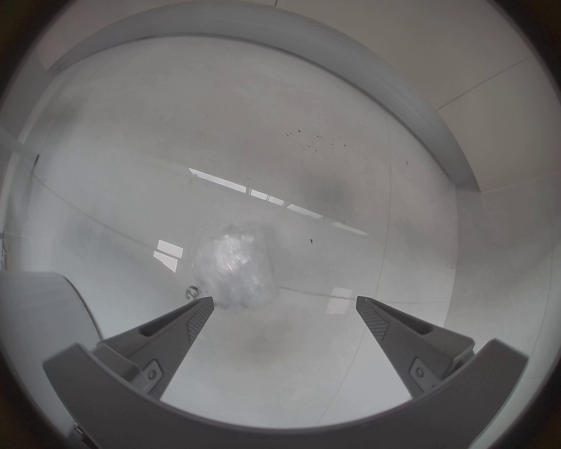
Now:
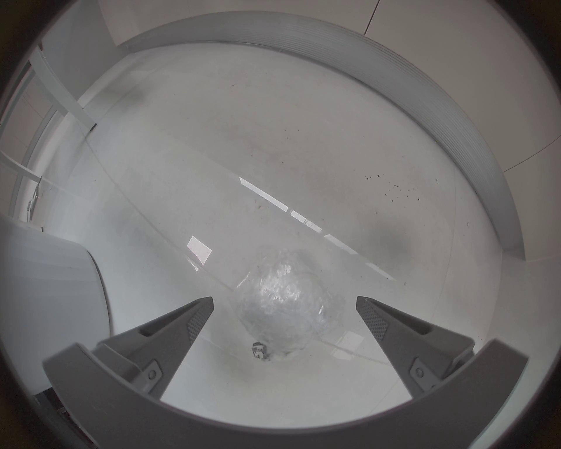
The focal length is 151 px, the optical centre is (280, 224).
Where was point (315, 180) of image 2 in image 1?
[238, 148]
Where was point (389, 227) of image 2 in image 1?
[317, 174]
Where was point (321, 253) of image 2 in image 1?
[255, 209]
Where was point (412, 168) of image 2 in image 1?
[336, 119]
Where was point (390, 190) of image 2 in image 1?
[314, 141]
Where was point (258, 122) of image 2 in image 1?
[181, 108]
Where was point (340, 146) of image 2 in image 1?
[259, 112]
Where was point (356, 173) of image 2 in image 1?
[277, 133]
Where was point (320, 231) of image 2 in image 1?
[249, 189]
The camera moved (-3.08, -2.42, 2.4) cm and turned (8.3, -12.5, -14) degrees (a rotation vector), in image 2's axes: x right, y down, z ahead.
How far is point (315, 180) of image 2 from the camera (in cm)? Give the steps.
Same point in image 1: (238, 148)
Lens distortion: too large to triangulate
Depth ≈ 16.3 cm
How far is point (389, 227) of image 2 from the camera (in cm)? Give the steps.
Same point in image 1: (317, 174)
Lens distortion: too large to triangulate
Depth ≈ 16.0 cm
